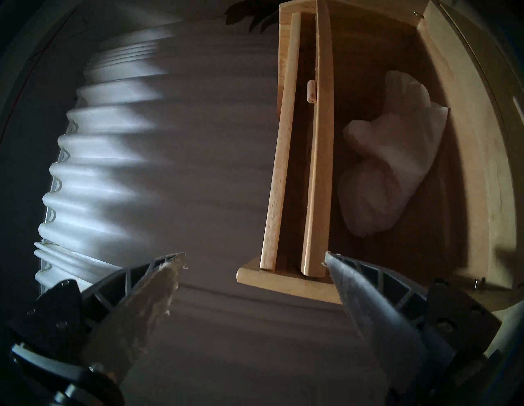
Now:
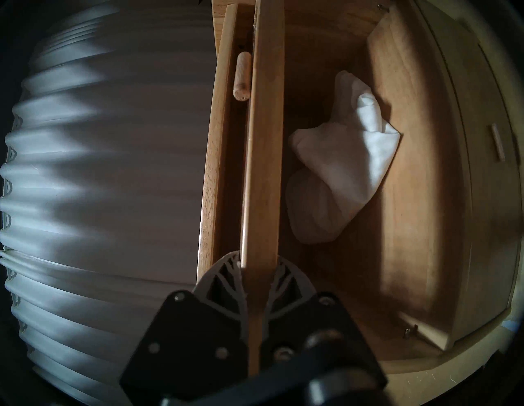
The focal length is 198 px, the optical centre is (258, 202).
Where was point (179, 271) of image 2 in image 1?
[218, 278]
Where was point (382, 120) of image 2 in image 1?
[431, 101]
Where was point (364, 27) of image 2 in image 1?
[405, 30]
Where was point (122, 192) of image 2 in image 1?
[173, 198]
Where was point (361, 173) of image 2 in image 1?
[417, 148]
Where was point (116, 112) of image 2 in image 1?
[173, 127]
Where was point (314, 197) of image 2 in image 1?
[370, 182]
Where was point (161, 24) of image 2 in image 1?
[214, 49]
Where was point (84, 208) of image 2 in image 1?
[135, 211]
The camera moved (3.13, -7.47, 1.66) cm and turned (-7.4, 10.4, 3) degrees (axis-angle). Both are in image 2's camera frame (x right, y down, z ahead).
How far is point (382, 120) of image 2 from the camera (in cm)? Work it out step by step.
Same point in image 1: (431, 101)
Lens distortion: too large to triangulate
Estimated depth ~ 21.5 cm
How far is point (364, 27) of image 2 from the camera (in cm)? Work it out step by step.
Same point in image 1: (405, 30)
Lens distortion: too large to triangulate
Estimated depth ~ 22.2 cm
